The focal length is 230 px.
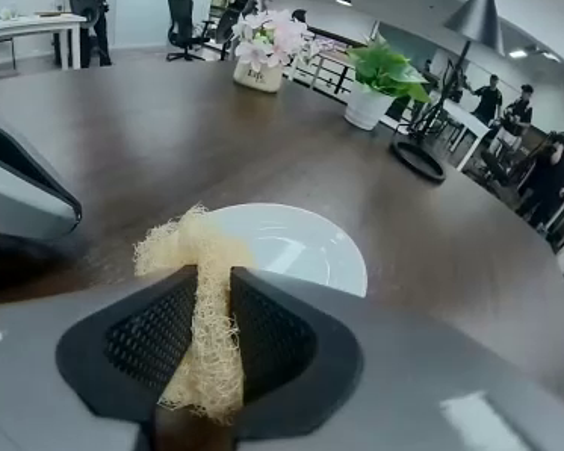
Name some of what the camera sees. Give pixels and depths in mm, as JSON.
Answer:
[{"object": "plate", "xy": [298, 242], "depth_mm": 210}, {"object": "scrubber", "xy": [216, 309], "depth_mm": 112}]

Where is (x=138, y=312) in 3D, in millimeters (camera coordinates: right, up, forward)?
(-43, -30, 64)

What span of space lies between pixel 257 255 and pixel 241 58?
0.425 metres

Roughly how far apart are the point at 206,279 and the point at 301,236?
4.66 inches

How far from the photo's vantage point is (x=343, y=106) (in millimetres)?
608

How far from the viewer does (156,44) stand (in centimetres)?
283.0

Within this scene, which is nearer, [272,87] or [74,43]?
[272,87]

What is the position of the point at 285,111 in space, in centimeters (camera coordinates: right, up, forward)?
(1.4, 23.2, 43.8)

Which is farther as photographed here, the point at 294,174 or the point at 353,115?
the point at 353,115

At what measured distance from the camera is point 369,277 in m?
0.227

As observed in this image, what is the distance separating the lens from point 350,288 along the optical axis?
19.4cm

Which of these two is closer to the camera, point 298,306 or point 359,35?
point 298,306

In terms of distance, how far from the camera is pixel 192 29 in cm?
216.6

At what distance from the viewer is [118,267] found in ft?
0.452

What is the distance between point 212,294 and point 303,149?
0.941 feet

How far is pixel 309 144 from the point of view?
364 mm

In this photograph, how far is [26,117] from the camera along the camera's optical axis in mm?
156

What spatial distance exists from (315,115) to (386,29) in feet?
14.718
